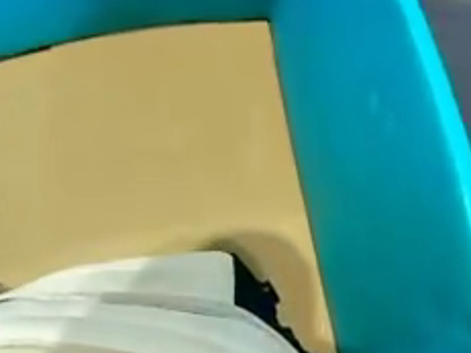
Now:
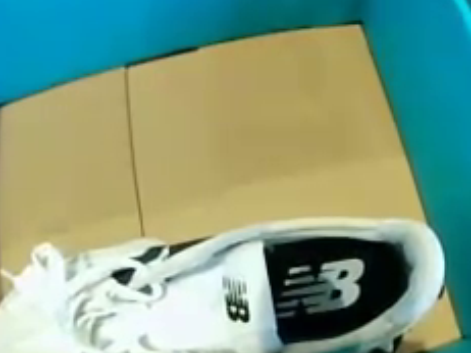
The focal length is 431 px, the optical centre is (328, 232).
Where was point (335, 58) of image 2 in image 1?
[227, 63]
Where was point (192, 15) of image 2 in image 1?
out of view
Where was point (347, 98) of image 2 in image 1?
[235, 120]
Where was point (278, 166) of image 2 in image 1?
[130, 214]
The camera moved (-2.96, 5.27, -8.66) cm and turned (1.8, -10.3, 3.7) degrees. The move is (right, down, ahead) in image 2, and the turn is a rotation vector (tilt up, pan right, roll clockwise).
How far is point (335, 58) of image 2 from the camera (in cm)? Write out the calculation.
In image 1: (227, 63)
Lens distortion: too large to triangulate
Depth by eye ≈ 34.5 cm
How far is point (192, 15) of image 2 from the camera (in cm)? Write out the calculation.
In image 1: out of view, so can't triangulate
Depth by eye ≈ 29.0 cm
